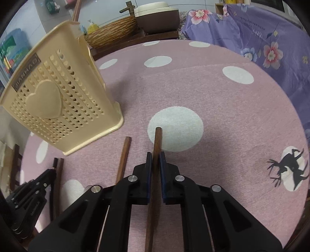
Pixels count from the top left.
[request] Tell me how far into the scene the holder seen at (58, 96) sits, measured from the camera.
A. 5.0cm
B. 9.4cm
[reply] B
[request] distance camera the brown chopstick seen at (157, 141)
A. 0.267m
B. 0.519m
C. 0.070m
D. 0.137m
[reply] D
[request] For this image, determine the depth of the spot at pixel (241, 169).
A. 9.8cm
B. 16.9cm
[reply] A
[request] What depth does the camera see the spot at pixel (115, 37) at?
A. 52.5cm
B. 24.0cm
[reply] A
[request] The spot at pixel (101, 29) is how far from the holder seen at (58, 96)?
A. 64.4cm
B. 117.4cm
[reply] A
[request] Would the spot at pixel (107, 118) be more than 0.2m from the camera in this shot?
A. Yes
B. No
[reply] B
